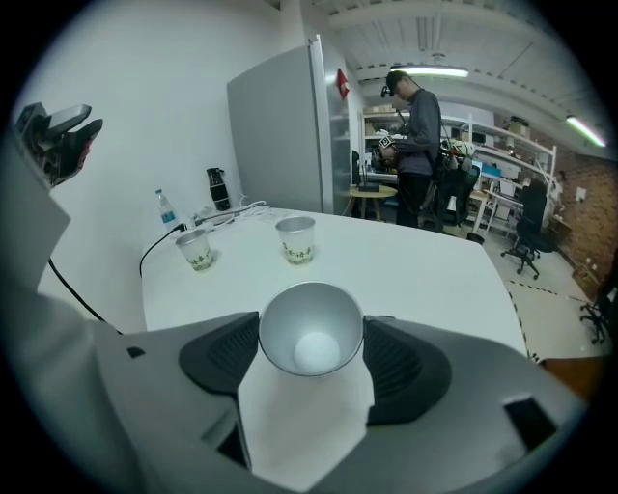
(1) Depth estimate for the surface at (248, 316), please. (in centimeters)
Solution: Roughly 8.0 centimeters.
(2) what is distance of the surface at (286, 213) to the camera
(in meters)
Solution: It's roughly 0.614 meters from the lens.
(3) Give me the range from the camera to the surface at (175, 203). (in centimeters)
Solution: Somewhere near 59.1 centimeters.
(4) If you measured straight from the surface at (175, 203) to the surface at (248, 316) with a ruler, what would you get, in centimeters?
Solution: That's roughly 87.3 centimeters.
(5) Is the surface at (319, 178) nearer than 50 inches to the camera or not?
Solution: yes
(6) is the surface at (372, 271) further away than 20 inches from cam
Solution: no
